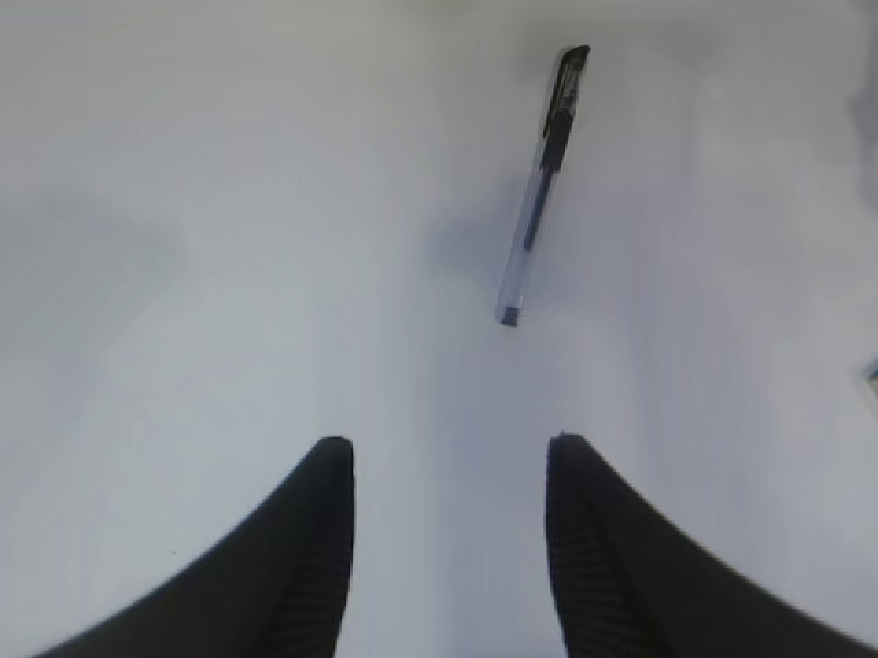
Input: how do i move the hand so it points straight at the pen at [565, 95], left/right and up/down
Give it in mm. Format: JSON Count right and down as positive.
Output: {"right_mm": 61, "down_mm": -50}
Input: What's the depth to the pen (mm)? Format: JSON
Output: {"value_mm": 345}
